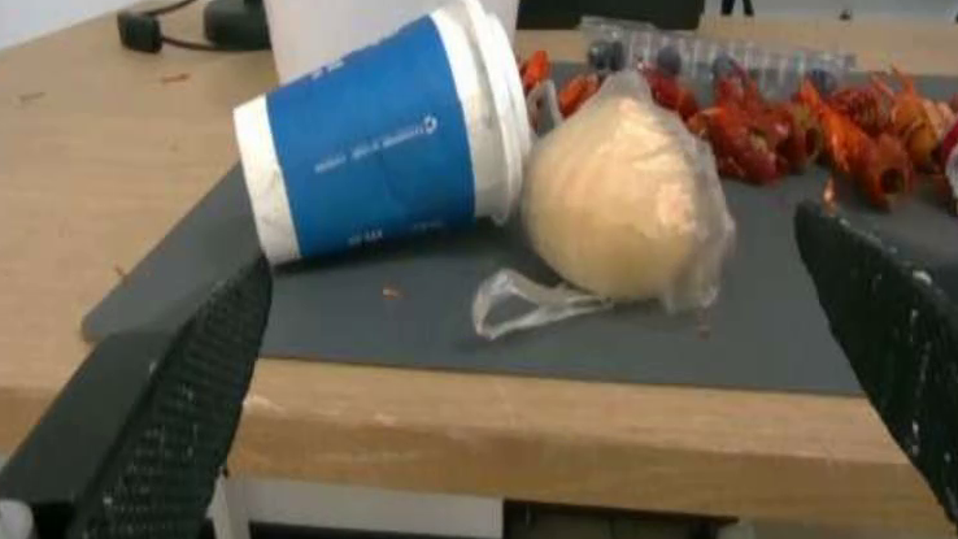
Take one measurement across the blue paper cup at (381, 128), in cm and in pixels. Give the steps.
Physical span ≈ 12.4 cm
Edge pixels: (242, 161), (521, 96)
Span in the image = sqrt((521 - 242)^2 + (161 - 96)^2) = 286 px
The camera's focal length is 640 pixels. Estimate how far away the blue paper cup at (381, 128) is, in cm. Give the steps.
Depth = focal length * physical span / span in the image = 640 * 12.4 / 286 = 27.7 cm
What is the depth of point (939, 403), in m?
0.08
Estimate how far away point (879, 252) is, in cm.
9.4
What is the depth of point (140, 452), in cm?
7.7
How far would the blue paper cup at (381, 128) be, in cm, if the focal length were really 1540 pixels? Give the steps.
Depth = focal length * physical span / span in the image = 1540 * 12.4 / 286 = 66.8 cm
